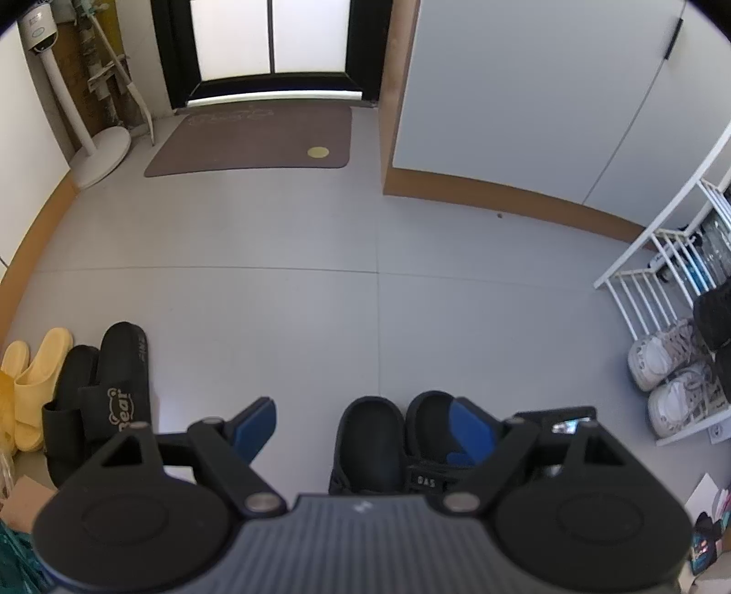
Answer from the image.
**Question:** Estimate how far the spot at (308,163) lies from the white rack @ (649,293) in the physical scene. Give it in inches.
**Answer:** 38.4 inches

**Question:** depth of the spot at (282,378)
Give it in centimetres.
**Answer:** 50.5 centimetres

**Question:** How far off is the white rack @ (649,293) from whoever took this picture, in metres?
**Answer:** 0.667 metres

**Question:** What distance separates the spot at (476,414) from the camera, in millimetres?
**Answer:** 121 millimetres

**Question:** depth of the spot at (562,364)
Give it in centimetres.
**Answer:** 55.3 centimetres

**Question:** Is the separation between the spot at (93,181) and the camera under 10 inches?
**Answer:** no

